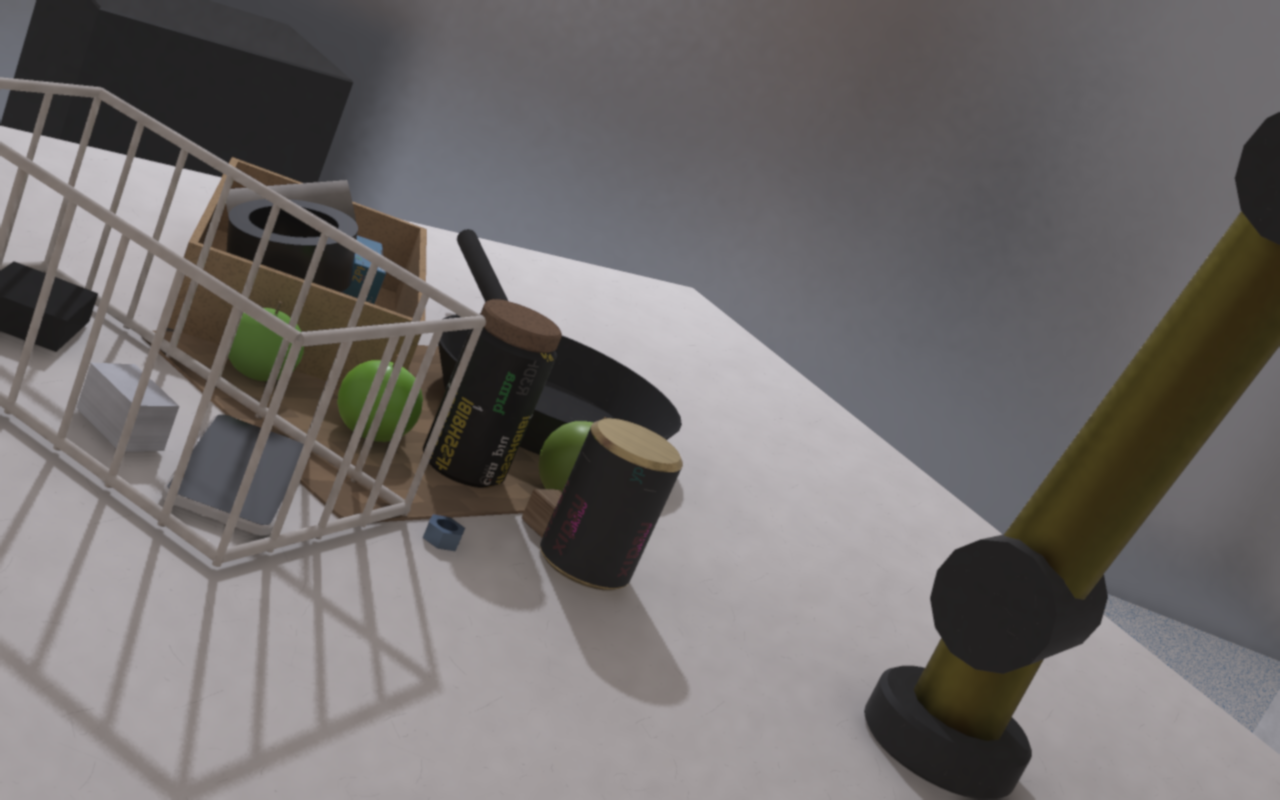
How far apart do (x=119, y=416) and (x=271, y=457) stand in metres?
0.11

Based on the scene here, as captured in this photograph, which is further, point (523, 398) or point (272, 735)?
point (523, 398)

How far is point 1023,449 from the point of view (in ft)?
13.75

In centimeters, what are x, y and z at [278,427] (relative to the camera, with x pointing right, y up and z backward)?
(-27.2, -2.1, -120.8)

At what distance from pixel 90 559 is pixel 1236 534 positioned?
3.85 m

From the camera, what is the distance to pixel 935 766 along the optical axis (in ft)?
3.65

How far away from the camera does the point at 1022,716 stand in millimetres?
1295

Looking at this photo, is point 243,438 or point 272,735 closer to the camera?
point 272,735

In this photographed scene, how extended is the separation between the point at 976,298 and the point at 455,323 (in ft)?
10.28

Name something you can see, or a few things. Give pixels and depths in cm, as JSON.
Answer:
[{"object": "block", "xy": [115, 401], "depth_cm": 108.1}, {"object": "jar", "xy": [495, 395], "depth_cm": 122.9}]

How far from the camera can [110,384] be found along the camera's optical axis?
1085 millimetres

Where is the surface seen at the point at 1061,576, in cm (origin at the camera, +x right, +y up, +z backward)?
(28.5, -12.0, -108.8)

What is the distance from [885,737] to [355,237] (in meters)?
0.61

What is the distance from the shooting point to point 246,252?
133.7cm

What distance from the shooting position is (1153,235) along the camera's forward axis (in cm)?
400.8

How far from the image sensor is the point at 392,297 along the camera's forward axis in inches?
63.20

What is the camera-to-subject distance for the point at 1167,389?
1.04 meters

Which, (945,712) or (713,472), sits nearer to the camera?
(945,712)
